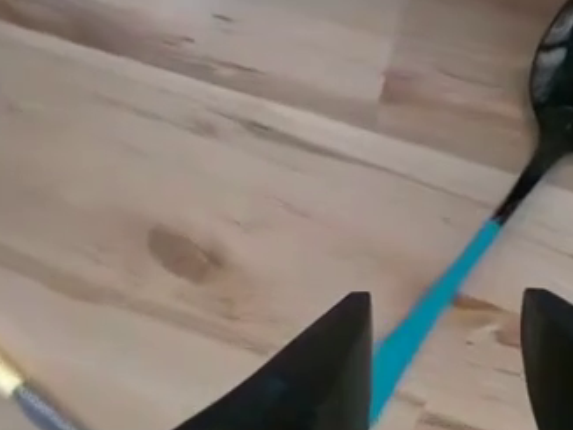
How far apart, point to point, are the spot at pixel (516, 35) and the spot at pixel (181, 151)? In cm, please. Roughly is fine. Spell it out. twelve centimetres
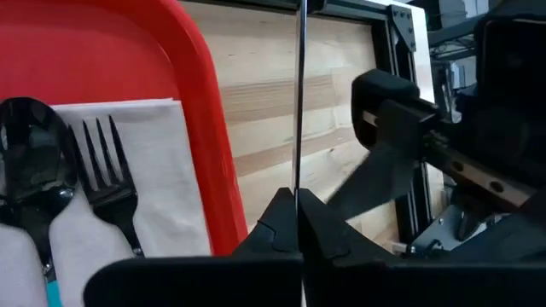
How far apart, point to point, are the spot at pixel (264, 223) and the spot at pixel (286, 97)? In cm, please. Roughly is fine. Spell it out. twenty-one centimetres
